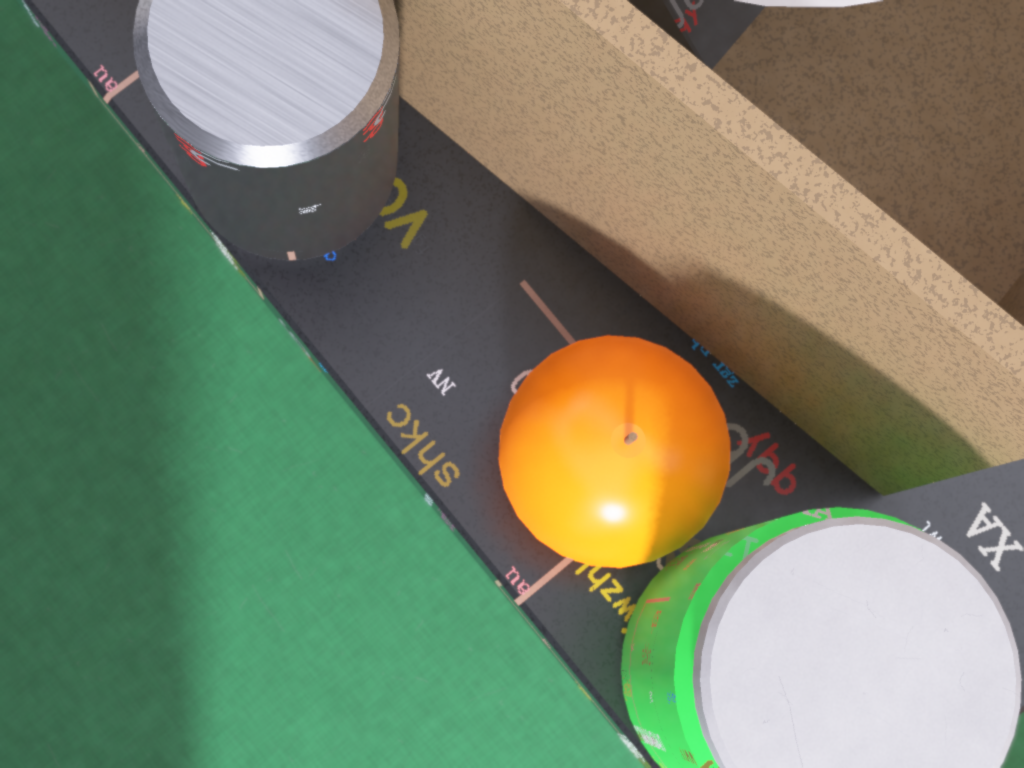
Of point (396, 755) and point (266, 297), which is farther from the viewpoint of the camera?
point (396, 755)

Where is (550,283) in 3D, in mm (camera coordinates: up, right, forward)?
(32, 12, 567)

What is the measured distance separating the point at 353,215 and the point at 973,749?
230 mm

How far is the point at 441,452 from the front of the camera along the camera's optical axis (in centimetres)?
55.8

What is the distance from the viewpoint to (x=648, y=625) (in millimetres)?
505

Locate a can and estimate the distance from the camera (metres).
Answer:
[277,114], 0.444 metres

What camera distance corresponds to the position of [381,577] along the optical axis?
4.391ft

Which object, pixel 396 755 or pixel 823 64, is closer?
pixel 823 64

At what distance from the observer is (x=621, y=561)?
0.52 m

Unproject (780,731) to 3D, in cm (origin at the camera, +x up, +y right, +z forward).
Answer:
(-8.2, 6.3, 42.6)

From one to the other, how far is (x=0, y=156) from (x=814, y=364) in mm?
996

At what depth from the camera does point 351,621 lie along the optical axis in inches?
52.46

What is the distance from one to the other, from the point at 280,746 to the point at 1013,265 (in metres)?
0.87

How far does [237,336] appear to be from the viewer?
4.446 ft

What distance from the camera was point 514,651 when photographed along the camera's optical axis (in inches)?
52.67

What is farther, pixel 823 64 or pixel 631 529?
pixel 823 64

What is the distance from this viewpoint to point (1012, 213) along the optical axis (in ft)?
1.90

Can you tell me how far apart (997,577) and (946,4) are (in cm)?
18.5
